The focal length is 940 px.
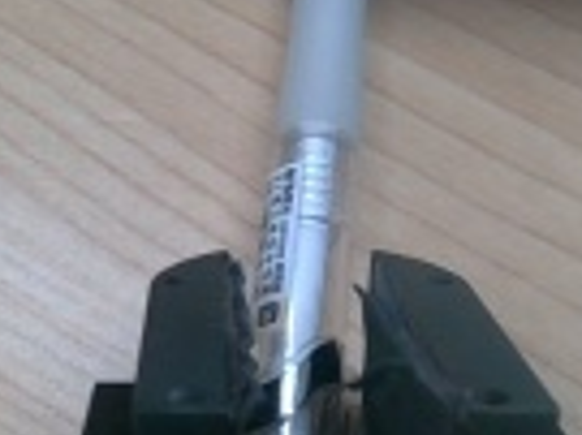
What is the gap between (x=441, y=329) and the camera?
8.2cm

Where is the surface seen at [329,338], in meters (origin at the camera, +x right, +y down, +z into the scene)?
(0.004, 0.012, 0.095)

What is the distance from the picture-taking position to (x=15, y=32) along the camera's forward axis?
5.79 inches

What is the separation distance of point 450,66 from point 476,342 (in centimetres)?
7.5

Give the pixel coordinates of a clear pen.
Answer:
[303,217]

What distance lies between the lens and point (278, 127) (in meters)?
0.14

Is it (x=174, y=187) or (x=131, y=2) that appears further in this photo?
(x=131, y=2)

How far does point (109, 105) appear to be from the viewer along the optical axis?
0.14 metres

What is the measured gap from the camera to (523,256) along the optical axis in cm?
12.7

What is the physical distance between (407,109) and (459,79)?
10 millimetres

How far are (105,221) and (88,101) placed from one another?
0.02m

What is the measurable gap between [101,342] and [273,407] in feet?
0.11

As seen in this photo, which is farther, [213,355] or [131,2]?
[131,2]

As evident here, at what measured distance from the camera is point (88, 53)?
0.475 feet

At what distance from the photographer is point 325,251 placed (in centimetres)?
10.1

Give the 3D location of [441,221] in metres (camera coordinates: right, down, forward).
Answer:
(0.020, 0.001, 0.130)

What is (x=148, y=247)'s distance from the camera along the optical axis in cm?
12.5
